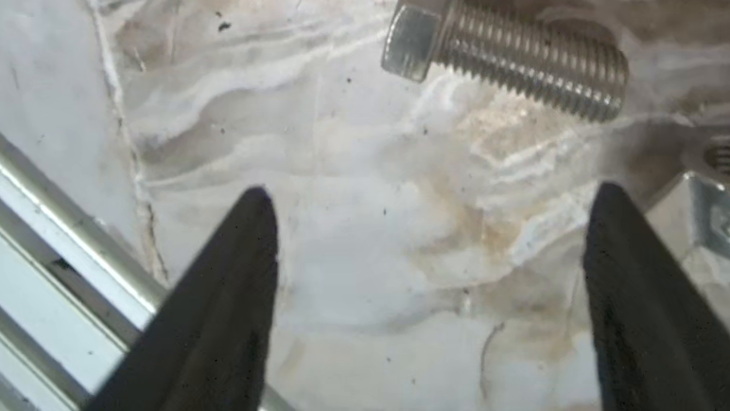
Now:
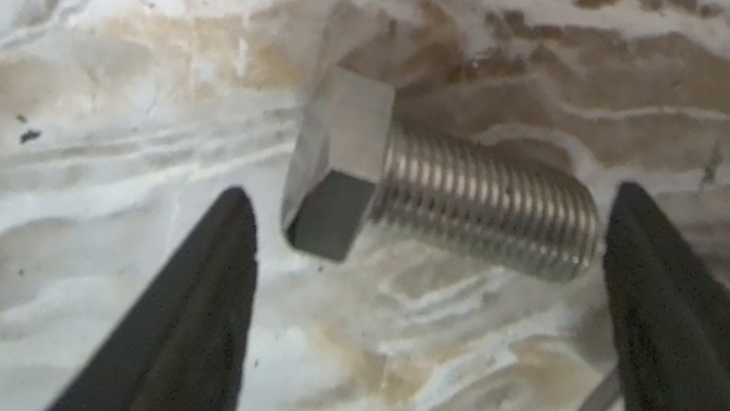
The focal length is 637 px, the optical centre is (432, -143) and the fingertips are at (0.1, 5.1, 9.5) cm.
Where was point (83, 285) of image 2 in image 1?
[261, 142]
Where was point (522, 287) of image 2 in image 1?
[586, 152]
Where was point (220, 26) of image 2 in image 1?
out of view
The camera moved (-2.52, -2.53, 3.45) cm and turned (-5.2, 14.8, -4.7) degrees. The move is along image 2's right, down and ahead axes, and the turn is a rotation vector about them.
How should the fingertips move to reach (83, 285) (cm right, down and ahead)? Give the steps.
Same point in image 1: (261, 142)
Lens distortion: small
Without the rotation = (261, 142) rotated by (5.2, -14.8, 4.7) degrees = (54, 80)
Shift in y = 80 - 285 = -205 px
Pixels from centre = 80 - (-143) = 223 px
Depth = (focal length · move down - pixels from centre · move ahead) / shift = (637 · (-2.53) - 223 · 3.45) / (-205) = (-1611.61 - 769.35) / (-205) = -2380.96 / (-205) = 11.6 cm
Right of the camera ≈ -6.4 cm
Down from the camera ≈ 7.3 cm
From the fingertips = (right, down, depth) - fingertips = (-6.4, 7.3, 11.6) - (0.1, 5.1, 9.5) = (-6.5, 2.2, 2.1) cm
Is that point where the fingertips would close? no
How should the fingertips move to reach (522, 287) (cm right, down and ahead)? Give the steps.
Same point in image 1: (586, 152)
Lens distortion: small
Without the rotation = (586, 152) rotated by (5.2, -14.8, 4.7) degrees = (395, 83)
Shift in y = 83 - 287 = -204 px
Pixels from centre = 83 - (-143) = 226 px
Depth = (focal length · move down - pixels from centre · move ahead) / shift = (637 · (-2.53) - 226 · 3.45) / (-204) = (-1611.61 - 779.7) / (-204) = -2391.31 / (-204) = 11.7 cm
Right of the camera ≈ 1.7 cm
Down from the camera ≈ 7.4 cm
From the fingertips = (right, down, depth) - fingertips = (1.7, 7.4, 11.7) - (0.1, 5.1, 9.5) = (1.6, 2.3, 2.2) cm
Is that point where the fingertips would close? no
